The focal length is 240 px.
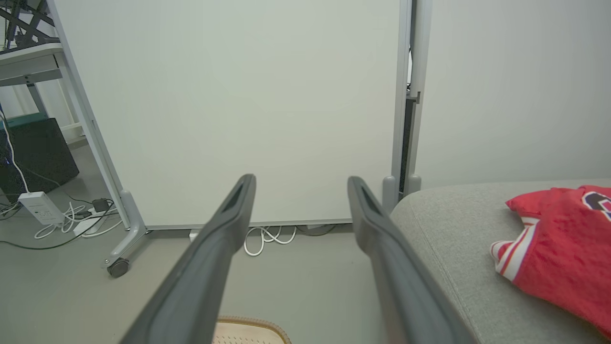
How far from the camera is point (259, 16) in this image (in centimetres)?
60.3

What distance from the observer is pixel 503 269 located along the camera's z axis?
0.784 feet

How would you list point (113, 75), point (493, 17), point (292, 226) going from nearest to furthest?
1. point (493, 17)
2. point (113, 75)
3. point (292, 226)

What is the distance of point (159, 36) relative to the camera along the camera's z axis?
0.638 meters

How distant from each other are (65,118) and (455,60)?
3.036 metres

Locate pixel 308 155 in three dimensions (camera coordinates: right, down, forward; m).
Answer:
(0.016, -0.051, 0.752)

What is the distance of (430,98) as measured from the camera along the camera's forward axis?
654 mm

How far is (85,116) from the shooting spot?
746mm

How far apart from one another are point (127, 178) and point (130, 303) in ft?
1.379

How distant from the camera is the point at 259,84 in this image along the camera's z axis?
2.206ft

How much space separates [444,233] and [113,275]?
0.998 meters

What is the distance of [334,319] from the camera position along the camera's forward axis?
0.596 m

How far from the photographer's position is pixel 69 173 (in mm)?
1738

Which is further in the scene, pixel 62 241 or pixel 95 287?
pixel 62 241

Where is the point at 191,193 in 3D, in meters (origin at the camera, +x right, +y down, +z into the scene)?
(-0.403, 0.081, 0.843)

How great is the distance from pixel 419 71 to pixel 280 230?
28.40 inches

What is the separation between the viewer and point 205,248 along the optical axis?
0.070 m

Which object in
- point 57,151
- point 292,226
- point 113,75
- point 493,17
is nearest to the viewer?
point 493,17

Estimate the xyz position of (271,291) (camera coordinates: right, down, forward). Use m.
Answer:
(-0.095, 0.358, 0.692)

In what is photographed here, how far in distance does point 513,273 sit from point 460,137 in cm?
57.1

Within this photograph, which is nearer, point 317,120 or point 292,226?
point 317,120

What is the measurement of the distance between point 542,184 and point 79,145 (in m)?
3.461
